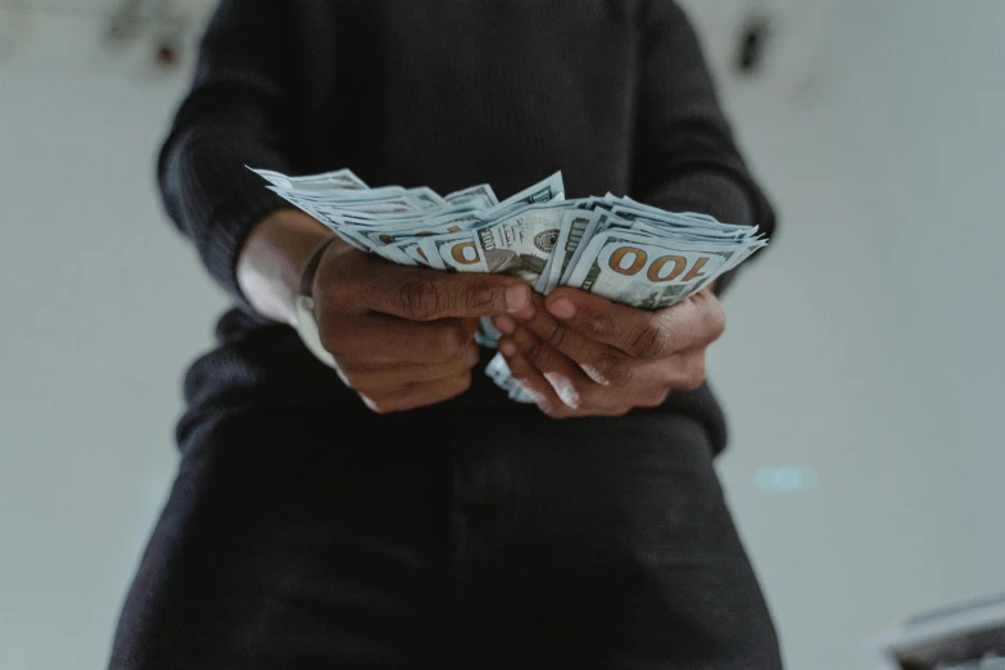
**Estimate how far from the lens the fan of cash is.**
69.4 centimeters

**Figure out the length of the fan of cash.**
27.0 centimeters

